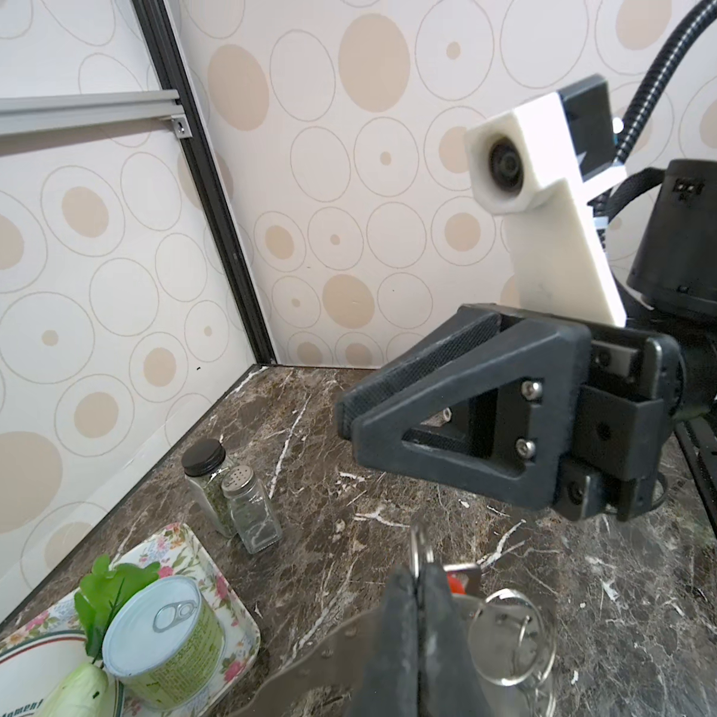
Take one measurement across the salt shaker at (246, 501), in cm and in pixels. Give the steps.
Real size ≈ 9.5 cm
Endpoints: (233, 467), (265, 547)
Size in the image = sqrt((265 - 233)^2 + (547 - 467)^2) = 86 px
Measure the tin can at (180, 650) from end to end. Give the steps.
Real size ≈ 9.3 cm
Endpoints: (125, 604), (211, 676)
Size in the image = sqrt((211 - 125)^2 + (676 - 604)^2) = 112 px
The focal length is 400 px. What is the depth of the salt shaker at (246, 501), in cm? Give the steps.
Depth = focal length * real size / size in the image = 400 * 9.5 / 86 = 44.2 cm
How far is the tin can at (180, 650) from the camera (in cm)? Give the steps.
Depth = focal length * real size / size in the image = 400 * 9.3 / 112 = 33.2 cm
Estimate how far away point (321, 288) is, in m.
0.759
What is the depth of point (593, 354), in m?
0.147
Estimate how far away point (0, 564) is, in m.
0.446
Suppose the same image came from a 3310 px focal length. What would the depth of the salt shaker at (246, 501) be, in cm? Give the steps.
Depth = focal length * real size / size in the image = 3310 * 9.5 / 86 = 365.6 cm
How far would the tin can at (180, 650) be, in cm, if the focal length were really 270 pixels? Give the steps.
Depth = focal length * real size / size in the image = 270 * 9.3 / 112 = 22.4 cm
